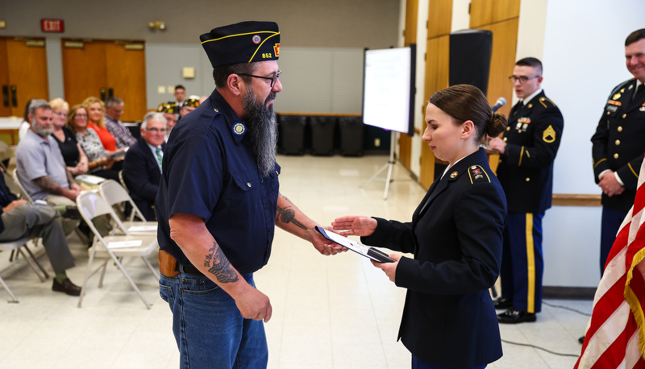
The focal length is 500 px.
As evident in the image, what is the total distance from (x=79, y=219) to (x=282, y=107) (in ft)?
26.6

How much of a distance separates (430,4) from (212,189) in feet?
23.2

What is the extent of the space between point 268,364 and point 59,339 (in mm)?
1378

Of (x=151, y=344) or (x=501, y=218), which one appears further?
(x=151, y=344)

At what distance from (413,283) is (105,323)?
263 centimetres

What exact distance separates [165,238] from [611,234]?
2.73m

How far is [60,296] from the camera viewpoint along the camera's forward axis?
381 centimetres

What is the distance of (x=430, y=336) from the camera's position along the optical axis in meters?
1.65

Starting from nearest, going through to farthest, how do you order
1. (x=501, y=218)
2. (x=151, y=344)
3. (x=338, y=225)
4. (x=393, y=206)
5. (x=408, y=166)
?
(x=501, y=218), (x=338, y=225), (x=151, y=344), (x=393, y=206), (x=408, y=166)

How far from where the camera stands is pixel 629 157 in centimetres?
302

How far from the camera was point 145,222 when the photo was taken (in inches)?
170

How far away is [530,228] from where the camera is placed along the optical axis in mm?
3391

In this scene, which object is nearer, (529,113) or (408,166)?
(529,113)

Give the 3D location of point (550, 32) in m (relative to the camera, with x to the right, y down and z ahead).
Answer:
(1.61, -1.08, 3.56)

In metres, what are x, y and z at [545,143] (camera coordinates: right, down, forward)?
(1.43, -0.26, 3.22)

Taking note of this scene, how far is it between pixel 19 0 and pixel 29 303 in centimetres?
1017

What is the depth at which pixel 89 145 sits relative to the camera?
19.5 ft

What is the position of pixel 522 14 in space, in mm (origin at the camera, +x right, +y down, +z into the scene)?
(1594, -1356, 4000)

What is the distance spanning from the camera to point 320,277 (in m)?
4.29

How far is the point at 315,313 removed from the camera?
11.8 ft

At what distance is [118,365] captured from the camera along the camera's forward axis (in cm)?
288

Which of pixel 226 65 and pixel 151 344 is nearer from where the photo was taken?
pixel 226 65

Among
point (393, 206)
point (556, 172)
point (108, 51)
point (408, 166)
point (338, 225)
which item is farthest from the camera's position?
point (108, 51)
